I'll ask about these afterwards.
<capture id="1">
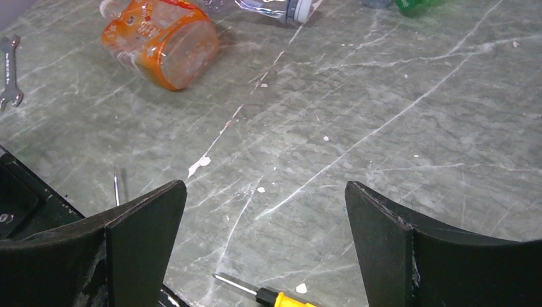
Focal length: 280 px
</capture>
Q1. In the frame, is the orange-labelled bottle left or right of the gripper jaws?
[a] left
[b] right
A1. a

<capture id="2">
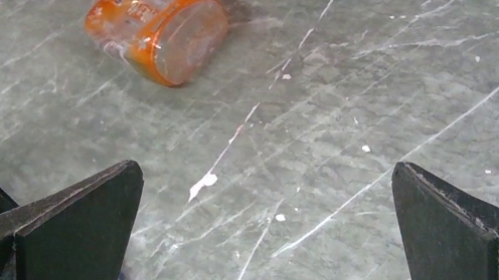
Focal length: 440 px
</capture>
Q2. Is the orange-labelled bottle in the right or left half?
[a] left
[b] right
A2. a

